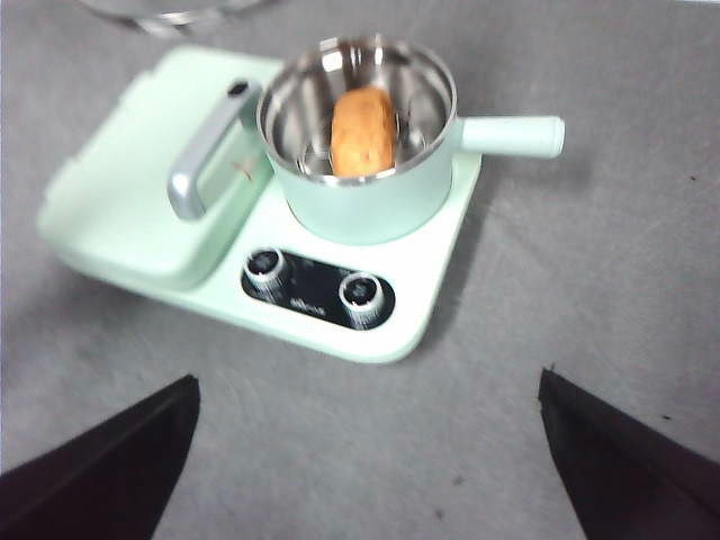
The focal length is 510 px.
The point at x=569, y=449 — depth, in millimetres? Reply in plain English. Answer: The distance from the camera to the point at x=569, y=449 is 106 mm.
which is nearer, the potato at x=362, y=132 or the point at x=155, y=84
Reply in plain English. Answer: For the potato at x=362, y=132 versus the point at x=155, y=84, closer to the camera is the potato at x=362, y=132.
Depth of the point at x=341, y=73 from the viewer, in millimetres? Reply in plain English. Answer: The distance between the lens and the point at x=341, y=73 is 422 mm.
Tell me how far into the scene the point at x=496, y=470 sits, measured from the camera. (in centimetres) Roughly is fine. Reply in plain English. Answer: The point at x=496, y=470 has a depth from the camera of 38 cm.
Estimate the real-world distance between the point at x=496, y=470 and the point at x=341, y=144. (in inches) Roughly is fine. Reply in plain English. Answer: The point at x=496, y=470 and the point at x=341, y=144 sit about 11 in from each other.
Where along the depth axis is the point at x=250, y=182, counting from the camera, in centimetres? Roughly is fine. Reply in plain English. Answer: Seen from the camera, the point at x=250, y=182 lies at a depth of 45 cm.
